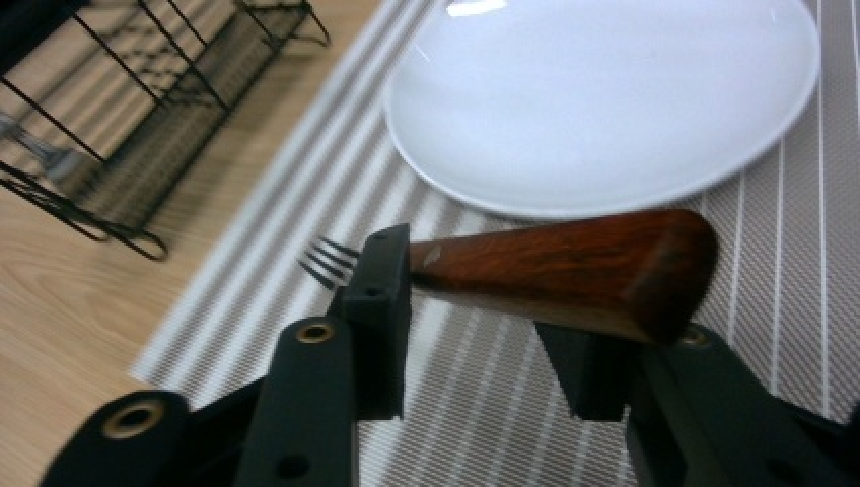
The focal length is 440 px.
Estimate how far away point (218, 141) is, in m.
0.315
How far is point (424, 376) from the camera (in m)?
0.176
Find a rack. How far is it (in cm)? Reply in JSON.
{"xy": [153, 130], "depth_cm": 35.1}
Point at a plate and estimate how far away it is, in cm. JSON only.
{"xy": [609, 100], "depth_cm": 22.1}
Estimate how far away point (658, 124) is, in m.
0.204
